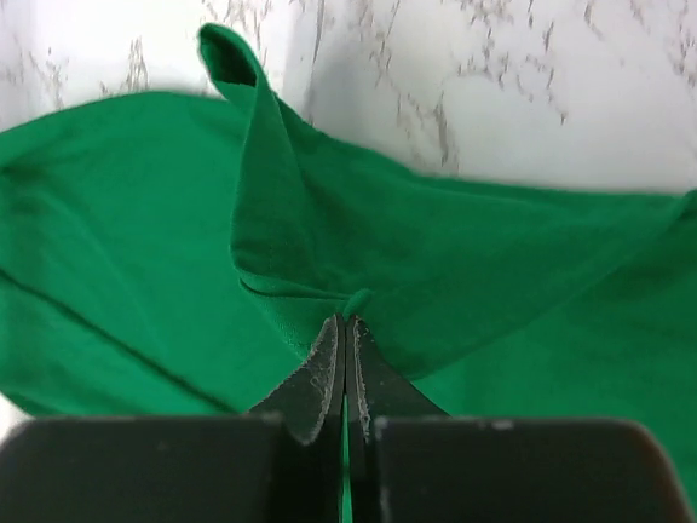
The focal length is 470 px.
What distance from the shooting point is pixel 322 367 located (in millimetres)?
102

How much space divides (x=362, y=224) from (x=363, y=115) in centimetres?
5.7

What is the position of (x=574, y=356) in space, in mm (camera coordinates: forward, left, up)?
(198, -96, -40)

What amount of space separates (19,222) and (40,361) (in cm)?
12.7

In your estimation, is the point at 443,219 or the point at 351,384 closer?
the point at 351,384

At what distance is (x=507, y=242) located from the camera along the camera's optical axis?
0.203 meters

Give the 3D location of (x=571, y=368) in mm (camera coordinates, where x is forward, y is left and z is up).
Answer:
(199, -95, -46)

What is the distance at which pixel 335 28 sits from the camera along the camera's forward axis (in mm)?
243

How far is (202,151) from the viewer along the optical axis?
0.295m

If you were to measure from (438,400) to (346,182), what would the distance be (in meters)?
0.116

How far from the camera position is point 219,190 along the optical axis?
0.291 meters

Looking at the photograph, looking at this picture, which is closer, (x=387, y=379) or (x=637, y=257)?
(x=387, y=379)

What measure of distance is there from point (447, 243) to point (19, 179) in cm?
39.4

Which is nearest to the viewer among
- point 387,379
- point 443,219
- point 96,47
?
point 387,379

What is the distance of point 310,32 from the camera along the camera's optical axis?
25.1cm

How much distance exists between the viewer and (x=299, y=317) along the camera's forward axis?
162 mm

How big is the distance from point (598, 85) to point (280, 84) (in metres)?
0.161

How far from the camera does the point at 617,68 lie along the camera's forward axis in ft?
0.595

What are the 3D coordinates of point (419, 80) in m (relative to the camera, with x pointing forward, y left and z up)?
(0.223, -0.034, 0.085)

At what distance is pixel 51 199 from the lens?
0.394 m

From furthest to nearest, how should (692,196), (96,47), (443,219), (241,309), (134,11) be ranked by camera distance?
(96,47)
(134,11)
(241,309)
(443,219)
(692,196)

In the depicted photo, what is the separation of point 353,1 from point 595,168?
0.468 feet

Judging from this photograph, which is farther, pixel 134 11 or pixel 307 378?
pixel 134 11
